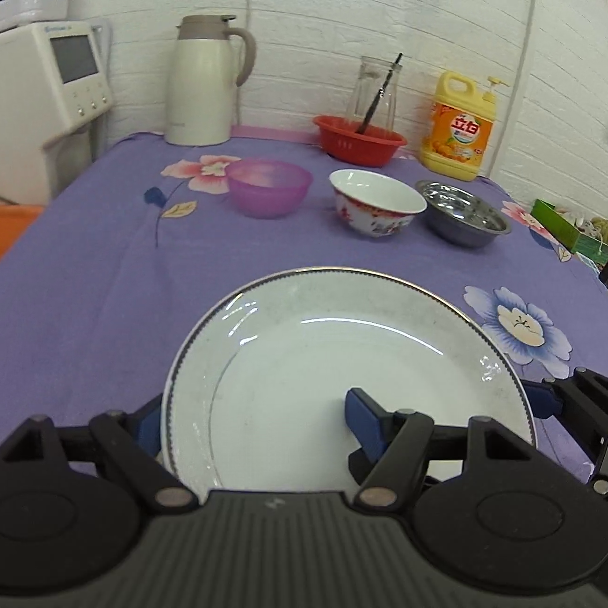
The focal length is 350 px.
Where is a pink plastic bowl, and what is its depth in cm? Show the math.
Location: (270, 193)
Edge pixels: (228, 186), (308, 191)
Apparent size = √((308 - 228)² + (191 - 186)²) = 80 px
True size ≈ 8.4 cm
Depth = focal length × true size / apparent size = 350 × 8.4 / 80 = 36.8 cm
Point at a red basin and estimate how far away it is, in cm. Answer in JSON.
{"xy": [358, 146], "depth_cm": 54.1}
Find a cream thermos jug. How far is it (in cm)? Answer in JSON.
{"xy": [204, 80], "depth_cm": 48.8}
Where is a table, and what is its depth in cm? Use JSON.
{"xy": [90, 300], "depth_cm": 24.4}
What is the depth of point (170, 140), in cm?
56.5
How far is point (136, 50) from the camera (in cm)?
52.1
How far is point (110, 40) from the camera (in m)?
0.492
